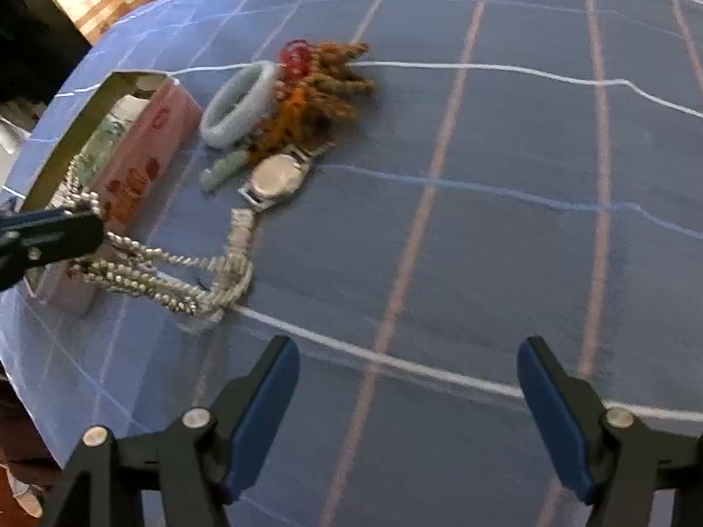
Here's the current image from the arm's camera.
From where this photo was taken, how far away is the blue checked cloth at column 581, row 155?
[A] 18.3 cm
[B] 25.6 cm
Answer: [A]
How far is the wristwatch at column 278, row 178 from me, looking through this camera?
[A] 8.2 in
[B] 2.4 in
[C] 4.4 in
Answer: [A]
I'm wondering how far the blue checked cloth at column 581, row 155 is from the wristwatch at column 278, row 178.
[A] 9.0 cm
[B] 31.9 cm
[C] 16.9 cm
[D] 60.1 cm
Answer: [C]
